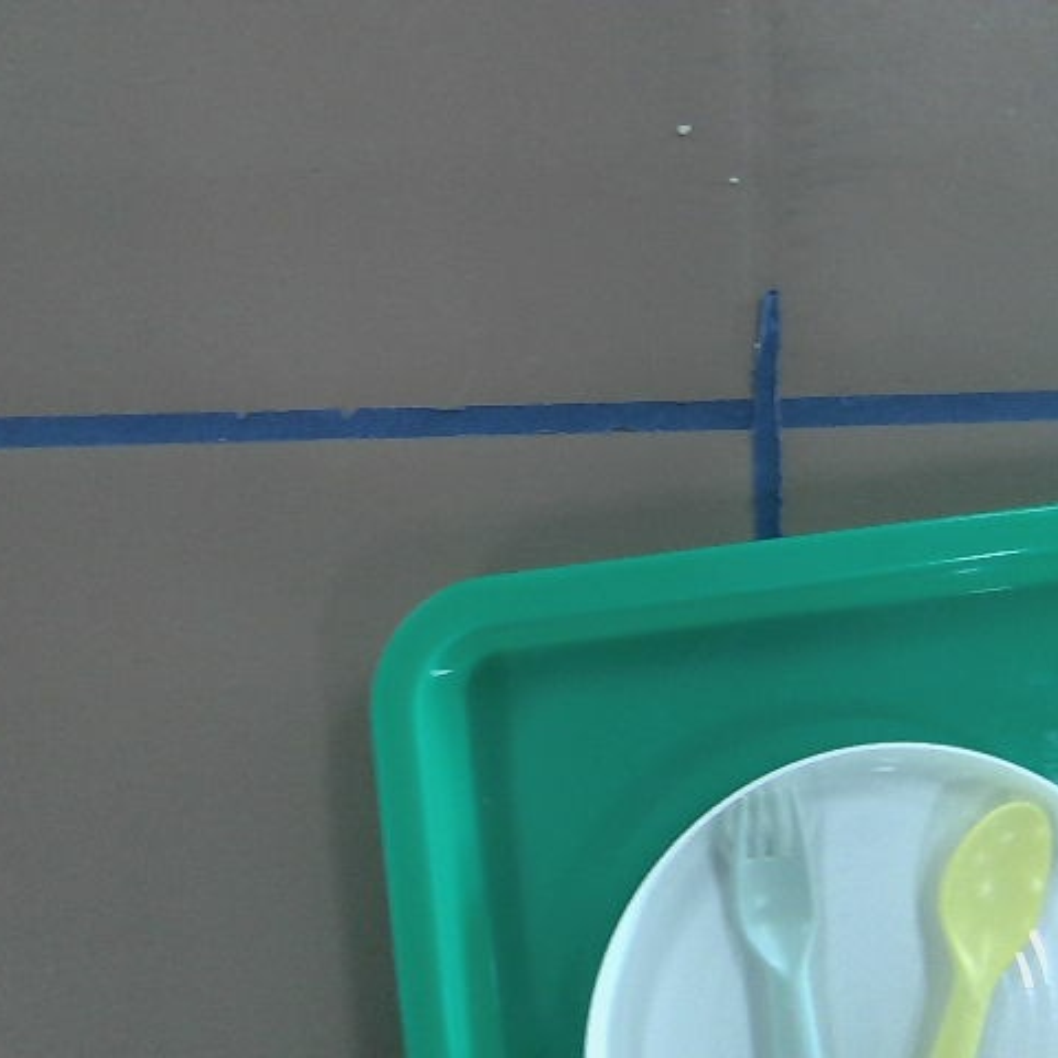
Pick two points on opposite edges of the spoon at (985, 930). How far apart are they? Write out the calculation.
Physical span ~ 2.8 cm
Endpoints: (942, 920), (1027, 940)
Apparent span = sqrt((1027 - 942)**2 + (940 - 920)**2) = 87 px
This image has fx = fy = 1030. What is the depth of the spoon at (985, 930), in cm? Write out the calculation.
Distance = focal length * physical span / apparent span = 1030 * 2.8 / 87 = 33.1 cm
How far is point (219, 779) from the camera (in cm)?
32.0
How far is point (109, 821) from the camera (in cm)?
31.8
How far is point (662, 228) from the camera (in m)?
0.332
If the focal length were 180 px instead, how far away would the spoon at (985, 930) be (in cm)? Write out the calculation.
Distance = focal length * physical span / apparent span = 180 * 2.8 / 87 = 5.8 cm
